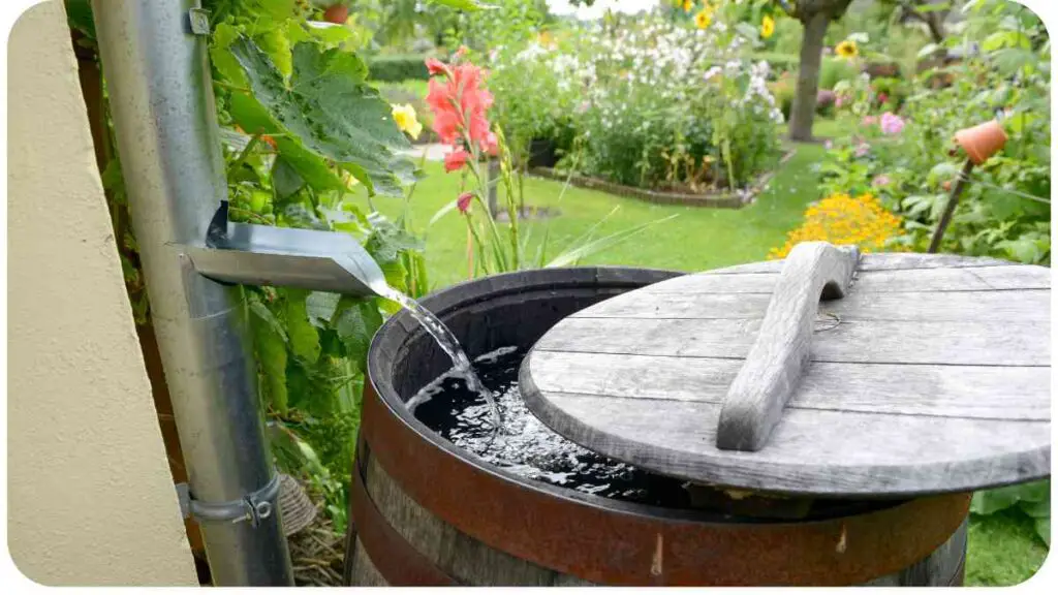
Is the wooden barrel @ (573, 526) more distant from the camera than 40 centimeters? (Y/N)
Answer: Y
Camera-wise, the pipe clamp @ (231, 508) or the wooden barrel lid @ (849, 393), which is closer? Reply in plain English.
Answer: Of the pipe clamp @ (231, 508) and the wooden barrel lid @ (849, 393), nearest the camera position is the wooden barrel lid.
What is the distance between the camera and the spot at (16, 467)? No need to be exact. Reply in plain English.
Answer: In this image, the depth of the spot at (16, 467) is roughly 120 centimeters.
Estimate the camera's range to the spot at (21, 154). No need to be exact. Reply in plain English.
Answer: The estimated depth of the spot at (21, 154) from the camera is 111 centimeters.
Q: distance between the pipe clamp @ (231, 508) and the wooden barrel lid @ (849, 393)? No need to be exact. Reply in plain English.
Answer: The pipe clamp @ (231, 508) and the wooden barrel lid @ (849, 393) sit about 69 centimeters from each other.
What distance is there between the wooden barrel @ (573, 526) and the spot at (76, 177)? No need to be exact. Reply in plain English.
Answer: The estimated distance from the spot at (76, 177) to the wooden barrel @ (573, 526) is 59 centimeters.
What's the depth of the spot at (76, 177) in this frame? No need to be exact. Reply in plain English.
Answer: Along the camera's viewing axis, the spot at (76, 177) is 113 centimeters out.
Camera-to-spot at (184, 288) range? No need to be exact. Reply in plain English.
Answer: The spot at (184, 288) appears at a camera distance of 119 centimeters.
